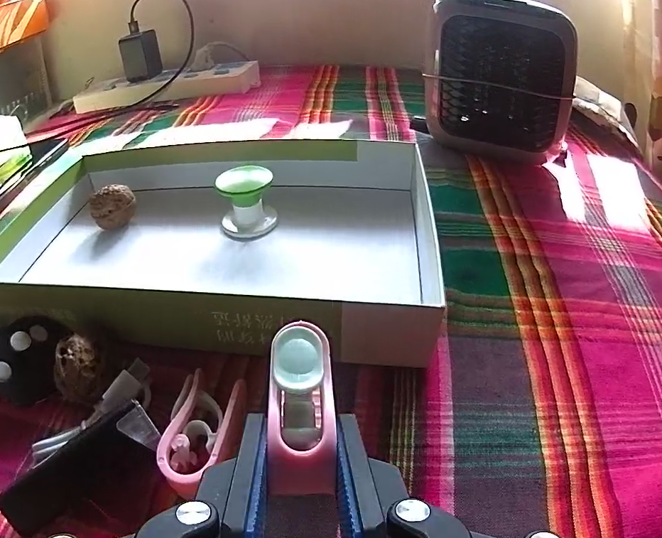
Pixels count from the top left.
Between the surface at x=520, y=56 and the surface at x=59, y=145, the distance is 43 centimetres.
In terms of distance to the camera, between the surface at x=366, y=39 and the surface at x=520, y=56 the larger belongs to the surface at x=366, y=39.
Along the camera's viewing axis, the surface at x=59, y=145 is 38 centimetres out.
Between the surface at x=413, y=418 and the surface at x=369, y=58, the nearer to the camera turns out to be the surface at x=413, y=418.
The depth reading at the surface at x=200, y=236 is 25 centimetres.
